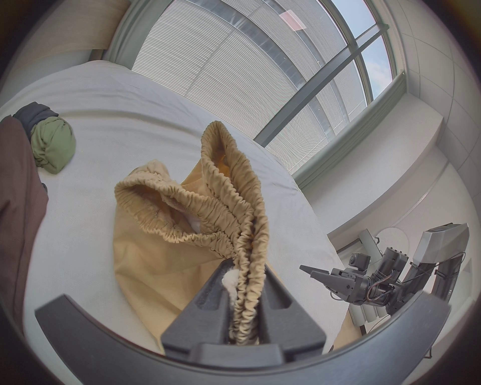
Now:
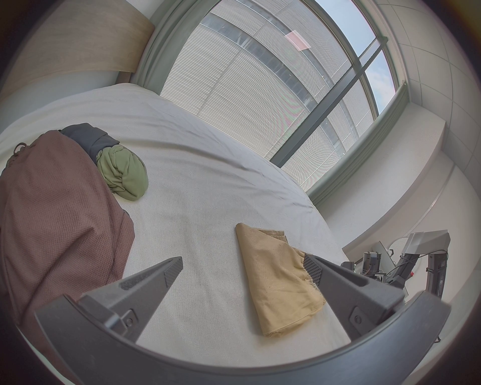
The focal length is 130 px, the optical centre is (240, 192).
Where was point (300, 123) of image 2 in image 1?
[287, 100]
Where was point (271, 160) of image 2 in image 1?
[255, 139]
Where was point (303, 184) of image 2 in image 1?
[289, 167]
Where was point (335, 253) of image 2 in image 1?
[319, 240]
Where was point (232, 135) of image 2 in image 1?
[211, 111]
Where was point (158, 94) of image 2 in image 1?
[129, 68]
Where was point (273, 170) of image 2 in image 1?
[254, 148]
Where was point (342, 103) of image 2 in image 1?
[334, 83]
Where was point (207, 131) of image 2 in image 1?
[176, 103]
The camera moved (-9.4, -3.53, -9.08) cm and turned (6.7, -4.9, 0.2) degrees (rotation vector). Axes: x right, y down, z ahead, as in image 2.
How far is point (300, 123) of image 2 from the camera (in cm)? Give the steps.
Same point in image 1: (287, 100)
Lens distortion: too large to triangulate
Depth by eye ≈ 126.6 cm
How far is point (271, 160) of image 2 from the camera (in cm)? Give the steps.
Same point in image 1: (255, 139)
Lens distortion: small
Without the rotation = (255, 139) rotated by (-6.7, 4.9, -0.2) degrees = (265, 155)
Parallax in x = 265 - 271 = -6 px, too small to triangulate
Depth by eye ≈ 149.4 cm
